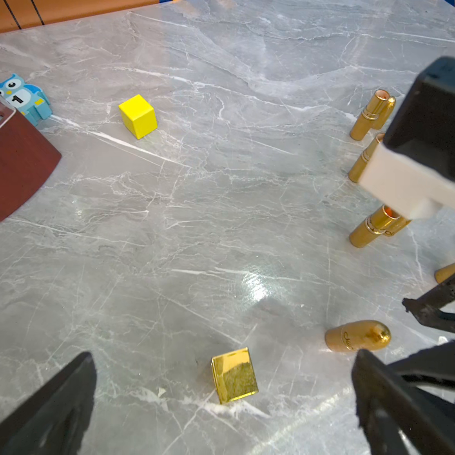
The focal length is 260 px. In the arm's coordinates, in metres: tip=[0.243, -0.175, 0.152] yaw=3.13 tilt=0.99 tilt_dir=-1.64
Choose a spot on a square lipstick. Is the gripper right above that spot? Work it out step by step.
Square lipstick: pixel (234, 375)
Going straight down, the gripper lands at: (217, 368)
Offset right in the image ≈ 0.010 m
Offset up in the image ≈ -0.004 m
Image right, in the arm's axes = (cos(yaw), sin(yaw)) = (cos(3.13), sin(3.13)) = (-1.000, 0.012)
Image up, in the arm's axes = (-sin(yaw), cos(yaw)) = (-0.012, -1.000)
Move = offset right × image right + offset up × image up = 0.010 × (-1.000, 0.012) + (-0.004) × (-0.012, -1.000) = (-0.010, 0.004) m
New position = tip + move = (0.243, -0.175) + (-0.010, 0.004) = (0.233, -0.171) m
Distance to move = √((-0.010)² + 0.004²) = 0.011 m
Lined up (within 0.02 m)? 0.011 < 0.02, so yes
